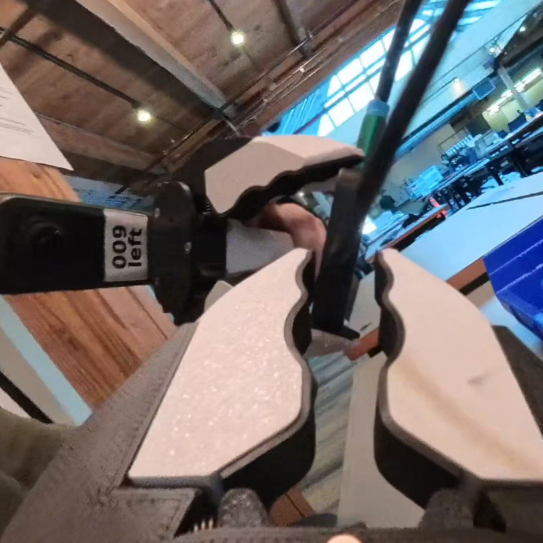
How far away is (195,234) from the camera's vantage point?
0.735 feet

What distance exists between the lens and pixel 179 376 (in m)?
0.09

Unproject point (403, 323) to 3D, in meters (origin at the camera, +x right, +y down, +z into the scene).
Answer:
(0.032, 0.012, 0.091)

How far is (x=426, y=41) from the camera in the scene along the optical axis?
0.11 metres

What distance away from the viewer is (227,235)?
23.4cm

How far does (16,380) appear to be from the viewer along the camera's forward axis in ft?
10.57

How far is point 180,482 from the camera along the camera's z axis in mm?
66

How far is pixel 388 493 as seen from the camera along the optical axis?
0.37 metres

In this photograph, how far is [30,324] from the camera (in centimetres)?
93.3

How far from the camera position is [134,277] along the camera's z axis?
0.829 feet
